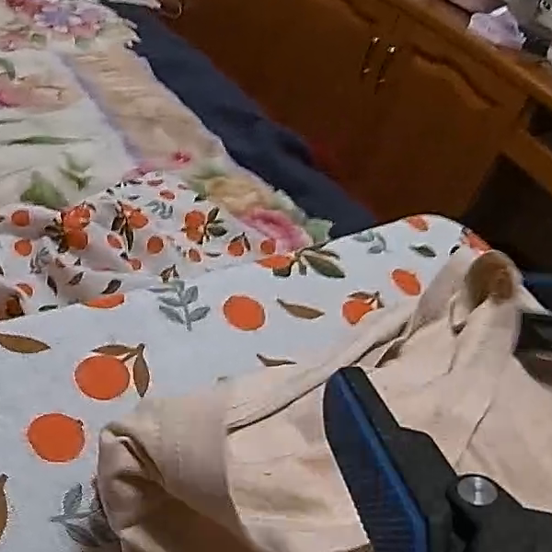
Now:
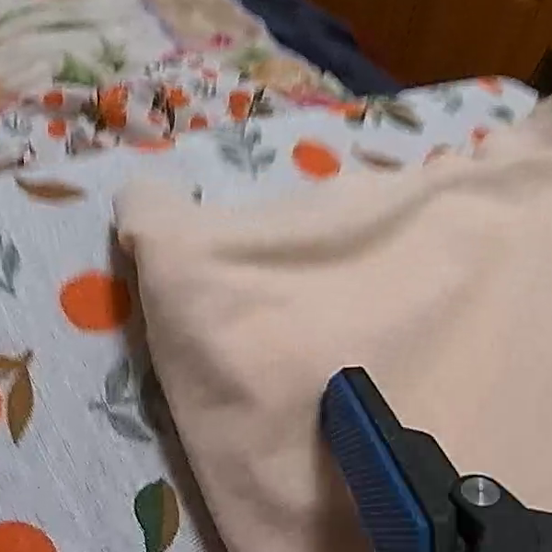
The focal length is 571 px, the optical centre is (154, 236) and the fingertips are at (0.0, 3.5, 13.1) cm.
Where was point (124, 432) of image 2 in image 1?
[78, 539]
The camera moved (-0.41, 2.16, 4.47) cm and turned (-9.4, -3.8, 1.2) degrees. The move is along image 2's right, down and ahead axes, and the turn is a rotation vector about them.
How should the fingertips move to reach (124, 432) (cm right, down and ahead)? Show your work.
In image 1: (78, 539)
Lens distortion: too large to triangulate
Depth by eye ~ 14.2 cm
Right of the camera ~ -0.8 cm
Down from the camera ~ 5.1 cm
From the fingertips = (right, down, depth) - fingertips = (-0.8, 5.1, 14.2) - (0.0, 3.5, 13.1) = (-0.8, 1.6, 1.1) cm
Between the fingers? no
